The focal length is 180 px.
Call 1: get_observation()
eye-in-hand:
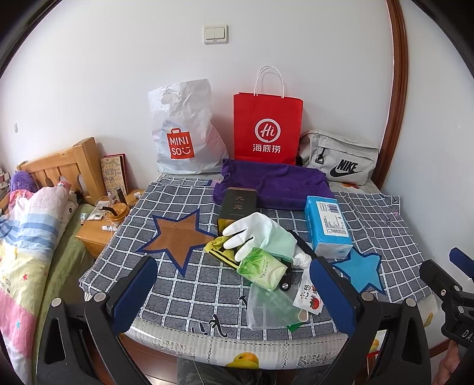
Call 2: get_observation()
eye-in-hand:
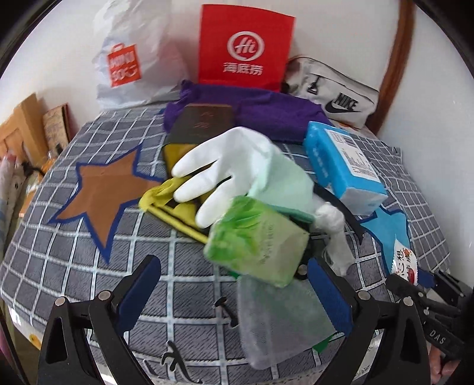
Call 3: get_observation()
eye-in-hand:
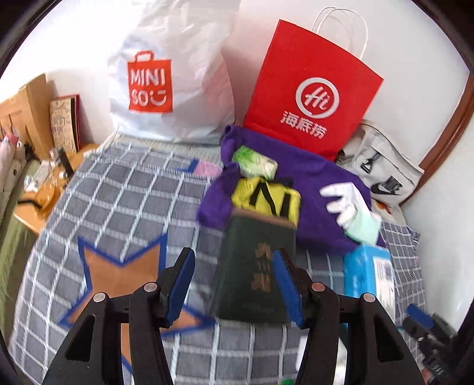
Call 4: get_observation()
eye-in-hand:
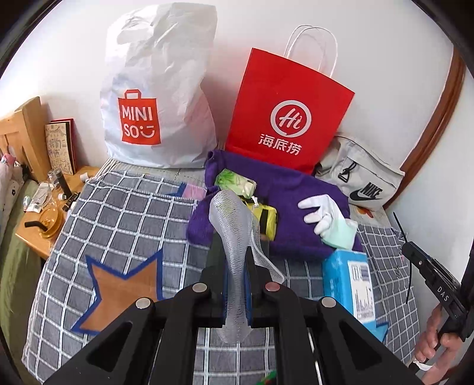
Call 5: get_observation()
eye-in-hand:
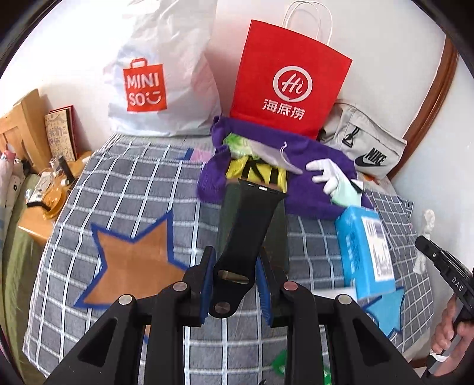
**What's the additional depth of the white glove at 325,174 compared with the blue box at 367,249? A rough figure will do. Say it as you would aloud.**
five inches

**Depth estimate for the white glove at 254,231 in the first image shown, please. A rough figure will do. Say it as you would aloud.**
fourteen inches

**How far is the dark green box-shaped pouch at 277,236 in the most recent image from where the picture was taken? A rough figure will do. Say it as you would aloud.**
eight inches

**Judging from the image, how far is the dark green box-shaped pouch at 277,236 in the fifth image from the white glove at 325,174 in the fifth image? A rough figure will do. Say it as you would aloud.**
nine inches

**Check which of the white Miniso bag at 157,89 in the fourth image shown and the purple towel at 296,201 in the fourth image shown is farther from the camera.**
the purple towel

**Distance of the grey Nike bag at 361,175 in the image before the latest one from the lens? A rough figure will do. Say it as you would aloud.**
sixteen inches

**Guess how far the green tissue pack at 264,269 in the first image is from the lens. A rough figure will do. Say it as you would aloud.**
twelve inches

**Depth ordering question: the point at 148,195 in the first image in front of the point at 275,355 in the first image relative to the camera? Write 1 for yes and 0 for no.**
0

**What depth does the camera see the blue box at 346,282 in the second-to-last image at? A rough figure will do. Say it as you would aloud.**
nine inches

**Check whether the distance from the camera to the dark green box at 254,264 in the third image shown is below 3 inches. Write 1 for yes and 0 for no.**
0

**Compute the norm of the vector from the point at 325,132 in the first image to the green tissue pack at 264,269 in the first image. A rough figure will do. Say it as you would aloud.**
twenty-one inches

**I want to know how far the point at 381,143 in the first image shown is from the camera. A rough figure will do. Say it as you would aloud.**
twenty-five inches

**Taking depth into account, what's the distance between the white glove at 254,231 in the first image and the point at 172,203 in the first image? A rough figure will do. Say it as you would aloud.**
eleven inches

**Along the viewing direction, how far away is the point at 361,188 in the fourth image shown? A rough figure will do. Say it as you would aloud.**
sixteen inches

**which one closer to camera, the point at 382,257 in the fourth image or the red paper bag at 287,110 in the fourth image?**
the red paper bag at 287,110 in the fourth image

